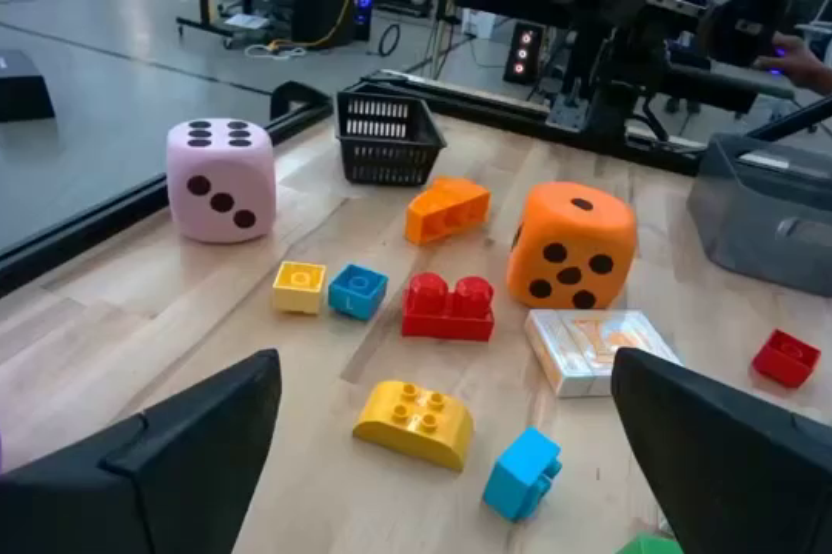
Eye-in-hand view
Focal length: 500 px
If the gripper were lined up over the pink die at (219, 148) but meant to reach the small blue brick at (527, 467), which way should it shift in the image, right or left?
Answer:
right
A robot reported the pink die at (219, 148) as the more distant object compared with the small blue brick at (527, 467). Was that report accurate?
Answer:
yes
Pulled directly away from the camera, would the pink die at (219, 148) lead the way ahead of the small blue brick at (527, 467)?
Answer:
yes
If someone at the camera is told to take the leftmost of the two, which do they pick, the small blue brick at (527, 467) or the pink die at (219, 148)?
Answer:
the pink die
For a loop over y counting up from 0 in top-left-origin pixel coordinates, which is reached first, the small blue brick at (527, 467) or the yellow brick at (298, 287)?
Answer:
the yellow brick
